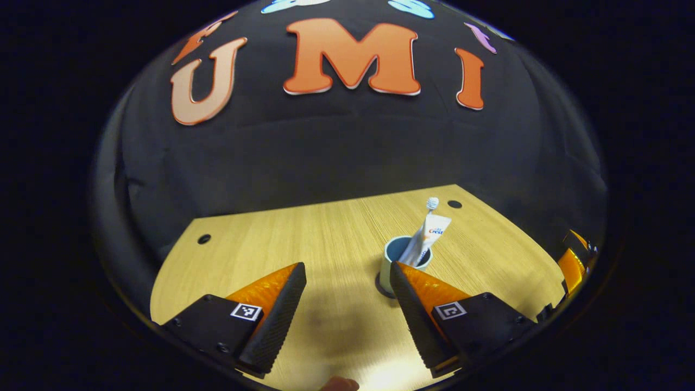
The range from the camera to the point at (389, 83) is 359 mm.
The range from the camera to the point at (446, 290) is 86 mm.
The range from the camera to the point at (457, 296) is 76 mm.
